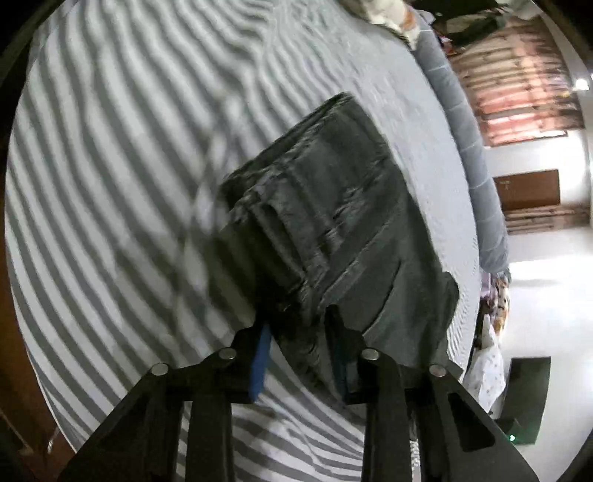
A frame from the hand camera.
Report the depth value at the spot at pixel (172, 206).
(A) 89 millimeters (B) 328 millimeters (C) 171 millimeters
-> A
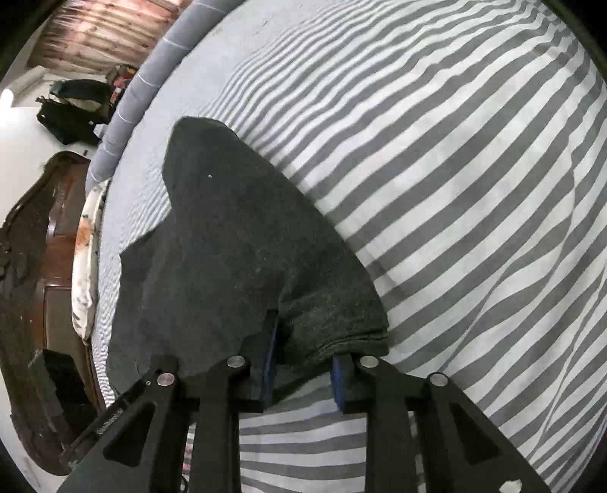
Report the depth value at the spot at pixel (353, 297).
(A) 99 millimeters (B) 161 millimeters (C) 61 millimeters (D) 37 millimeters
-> A
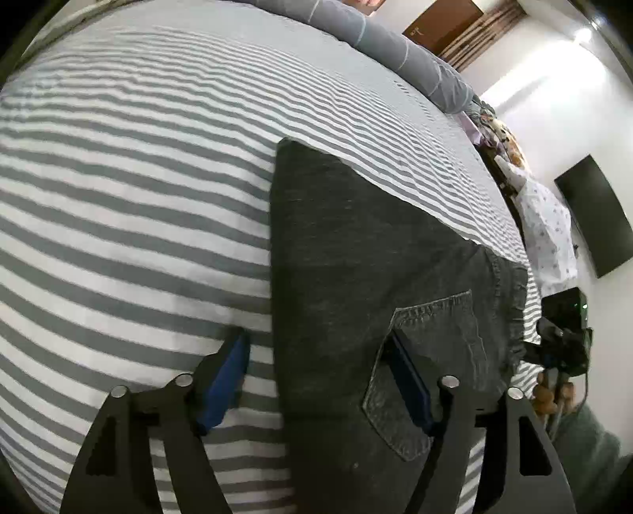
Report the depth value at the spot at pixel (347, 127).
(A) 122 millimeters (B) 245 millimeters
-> B
